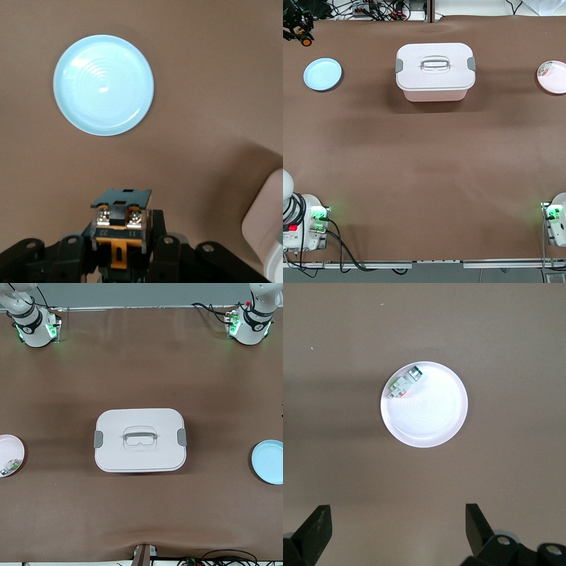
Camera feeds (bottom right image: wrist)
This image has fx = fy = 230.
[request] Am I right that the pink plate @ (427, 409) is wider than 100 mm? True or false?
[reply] True.
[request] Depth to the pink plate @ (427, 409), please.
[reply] The distance between the lens and the pink plate @ (427, 409) is 497 mm.
